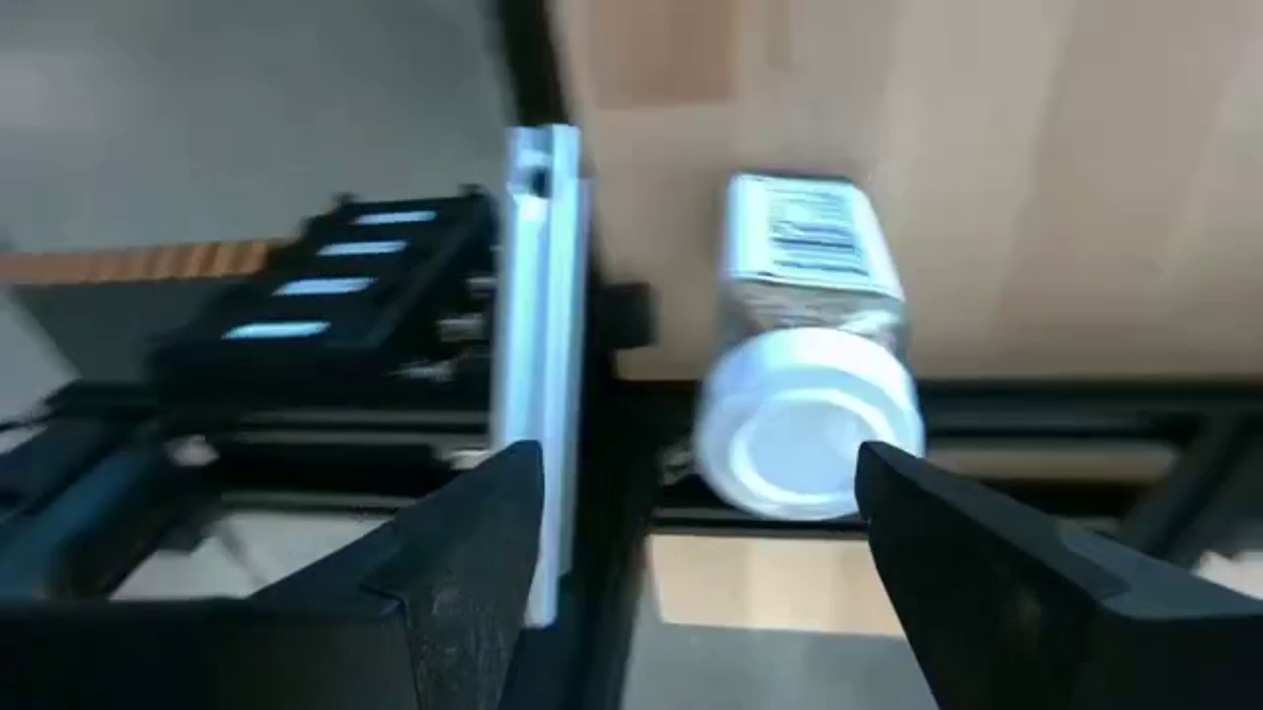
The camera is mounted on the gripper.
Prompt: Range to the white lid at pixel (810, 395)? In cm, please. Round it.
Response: about 13 cm

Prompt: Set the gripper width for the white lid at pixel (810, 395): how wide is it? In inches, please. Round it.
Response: about 2 in

